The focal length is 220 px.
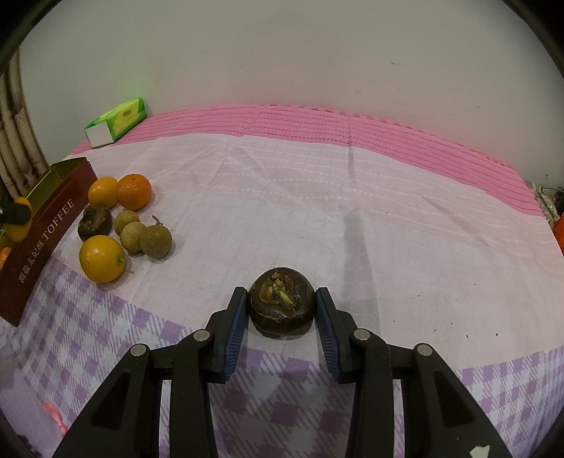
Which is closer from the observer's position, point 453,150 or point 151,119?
point 453,150

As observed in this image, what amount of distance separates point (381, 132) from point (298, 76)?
0.18 m

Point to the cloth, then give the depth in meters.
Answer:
[282,197], 0.191 meters

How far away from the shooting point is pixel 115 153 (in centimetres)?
28.6

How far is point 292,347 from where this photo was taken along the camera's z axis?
0.362ft

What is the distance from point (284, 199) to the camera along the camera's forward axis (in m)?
0.19

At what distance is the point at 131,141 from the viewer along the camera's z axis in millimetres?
314

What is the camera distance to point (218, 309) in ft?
0.41

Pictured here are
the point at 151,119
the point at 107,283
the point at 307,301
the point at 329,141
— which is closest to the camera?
the point at 307,301

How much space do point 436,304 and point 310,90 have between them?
1.266 feet

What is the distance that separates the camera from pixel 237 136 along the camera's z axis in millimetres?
278

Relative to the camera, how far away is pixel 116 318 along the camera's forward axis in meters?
0.11

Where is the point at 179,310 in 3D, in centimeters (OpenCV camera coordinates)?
(-6.5, 4.6, 12.2)

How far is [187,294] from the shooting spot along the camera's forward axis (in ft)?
0.43

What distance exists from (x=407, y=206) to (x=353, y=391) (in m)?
0.17

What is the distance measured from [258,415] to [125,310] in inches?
4.37

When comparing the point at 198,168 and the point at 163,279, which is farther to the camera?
the point at 198,168

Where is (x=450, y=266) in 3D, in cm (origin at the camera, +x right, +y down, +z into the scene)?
(14.2, 2.4, 14.1)
